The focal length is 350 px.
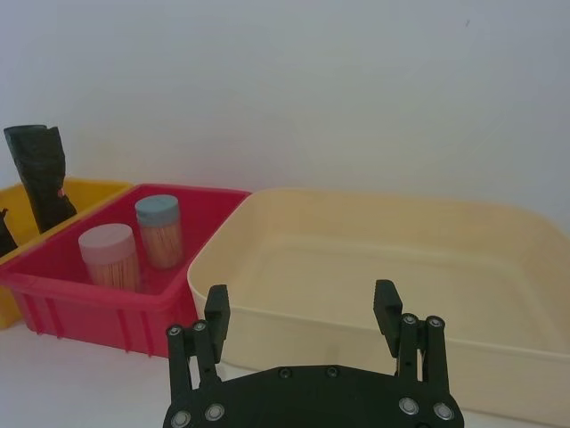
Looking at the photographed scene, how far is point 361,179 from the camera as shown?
0.491 m

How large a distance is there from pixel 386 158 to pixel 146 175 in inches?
15.43

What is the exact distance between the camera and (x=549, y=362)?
8.24 inches

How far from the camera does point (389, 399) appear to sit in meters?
0.102

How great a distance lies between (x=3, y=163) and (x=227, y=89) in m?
0.460

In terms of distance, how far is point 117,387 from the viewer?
292 mm

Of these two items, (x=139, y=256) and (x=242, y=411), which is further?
(x=139, y=256)

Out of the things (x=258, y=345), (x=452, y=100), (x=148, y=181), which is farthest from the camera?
(x=148, y=181)

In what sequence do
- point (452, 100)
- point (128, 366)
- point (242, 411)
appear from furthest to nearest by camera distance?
point (452, 100)
point (128, 366)
point (242, 411)

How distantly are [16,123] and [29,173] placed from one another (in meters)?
0.275

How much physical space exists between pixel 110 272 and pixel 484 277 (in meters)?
0.405

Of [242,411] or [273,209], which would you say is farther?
[273,209]

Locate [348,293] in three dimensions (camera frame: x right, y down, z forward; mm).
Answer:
(69, 89, 392)

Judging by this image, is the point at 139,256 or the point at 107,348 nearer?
the point at 107,348

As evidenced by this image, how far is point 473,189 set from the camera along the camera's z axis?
44.8 cm

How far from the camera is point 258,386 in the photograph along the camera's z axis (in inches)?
4.22

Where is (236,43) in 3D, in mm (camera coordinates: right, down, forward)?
(-66, -226, 461)

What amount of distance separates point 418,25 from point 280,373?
41.3cm

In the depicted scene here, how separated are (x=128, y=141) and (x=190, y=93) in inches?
5.76

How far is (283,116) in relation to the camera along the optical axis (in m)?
0.485

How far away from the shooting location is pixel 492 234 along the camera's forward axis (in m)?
0.434

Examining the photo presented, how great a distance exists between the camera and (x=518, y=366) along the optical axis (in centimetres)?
21.7

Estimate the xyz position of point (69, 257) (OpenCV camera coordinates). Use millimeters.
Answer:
(-237, 47, 380)
